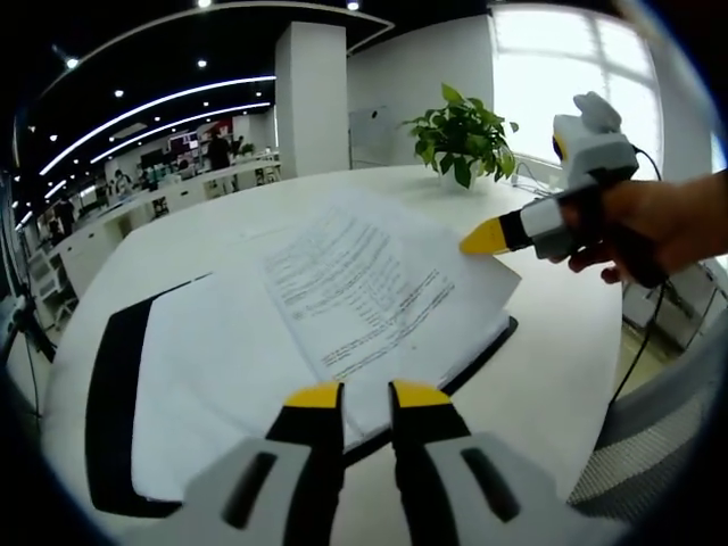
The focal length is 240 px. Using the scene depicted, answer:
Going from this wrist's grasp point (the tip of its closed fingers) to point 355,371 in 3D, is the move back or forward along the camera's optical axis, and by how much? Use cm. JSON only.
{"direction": "forward", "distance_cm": 5.5}

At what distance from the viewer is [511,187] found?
91.9cm

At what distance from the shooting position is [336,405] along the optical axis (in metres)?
0.084

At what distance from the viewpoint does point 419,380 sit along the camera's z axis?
0.526 feet

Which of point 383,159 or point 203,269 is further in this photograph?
point 383,159

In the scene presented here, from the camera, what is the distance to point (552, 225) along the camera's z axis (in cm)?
12.7

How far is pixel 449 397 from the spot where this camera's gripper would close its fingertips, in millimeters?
81

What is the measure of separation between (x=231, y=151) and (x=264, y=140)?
218.1 cm

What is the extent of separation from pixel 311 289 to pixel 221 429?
0.173 metres

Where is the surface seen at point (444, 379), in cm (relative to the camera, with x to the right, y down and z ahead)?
(5.8, 8.0, 16.2)

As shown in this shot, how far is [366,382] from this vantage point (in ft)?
0.532

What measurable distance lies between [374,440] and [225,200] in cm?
91.1

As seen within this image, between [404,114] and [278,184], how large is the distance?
2.514m

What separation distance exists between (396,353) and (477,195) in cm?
70.3

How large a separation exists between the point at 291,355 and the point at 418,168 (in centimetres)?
124.7

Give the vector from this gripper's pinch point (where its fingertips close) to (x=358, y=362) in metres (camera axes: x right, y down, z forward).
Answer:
(-0.010, 0.011, 0.063)

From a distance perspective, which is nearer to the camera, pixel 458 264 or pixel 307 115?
pixel 458 264

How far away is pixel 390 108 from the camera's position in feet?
8.785

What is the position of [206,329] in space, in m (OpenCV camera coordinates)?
(-0.171, 0.060, 0.209)

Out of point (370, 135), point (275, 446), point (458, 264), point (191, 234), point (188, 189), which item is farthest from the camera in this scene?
point (370, 135)

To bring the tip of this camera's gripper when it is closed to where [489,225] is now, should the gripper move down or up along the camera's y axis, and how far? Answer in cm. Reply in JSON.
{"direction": "up", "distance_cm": 9.6}

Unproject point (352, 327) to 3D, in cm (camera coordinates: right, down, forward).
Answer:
(-1.3, 4.8, 21.1)

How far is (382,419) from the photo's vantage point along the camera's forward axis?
13.7 cm

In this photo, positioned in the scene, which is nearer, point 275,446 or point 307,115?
point 275,446

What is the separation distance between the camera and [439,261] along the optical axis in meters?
0.223

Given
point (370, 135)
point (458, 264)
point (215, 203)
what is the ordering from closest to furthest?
point (458, 264)
point (215, 203)
point (370, 135)

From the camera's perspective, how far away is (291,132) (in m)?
2.281
